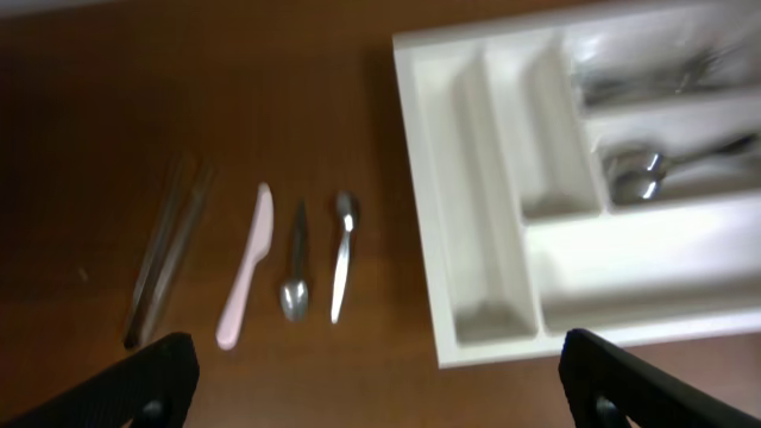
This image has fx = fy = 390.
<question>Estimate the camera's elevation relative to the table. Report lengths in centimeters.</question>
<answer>40.8</answer>
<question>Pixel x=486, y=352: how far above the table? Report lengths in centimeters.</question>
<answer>5.2</answer>
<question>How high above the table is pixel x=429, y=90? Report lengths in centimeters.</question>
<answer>0.0</answer>
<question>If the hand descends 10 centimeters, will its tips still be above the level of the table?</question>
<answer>yes</answer>
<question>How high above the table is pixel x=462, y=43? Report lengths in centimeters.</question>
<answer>4.8</answer>
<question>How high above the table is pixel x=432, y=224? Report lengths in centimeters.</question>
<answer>4.8</answer>
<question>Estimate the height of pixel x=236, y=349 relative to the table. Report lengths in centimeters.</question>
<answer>0.0</answer>
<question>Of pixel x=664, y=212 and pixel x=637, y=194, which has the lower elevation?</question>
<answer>pixel x=637, y=194</answer>
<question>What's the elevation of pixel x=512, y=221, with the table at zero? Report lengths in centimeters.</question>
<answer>4.2</answer>
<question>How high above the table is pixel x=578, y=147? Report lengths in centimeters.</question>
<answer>3.9</answer>
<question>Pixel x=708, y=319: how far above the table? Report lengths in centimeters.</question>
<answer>5.4</answer>
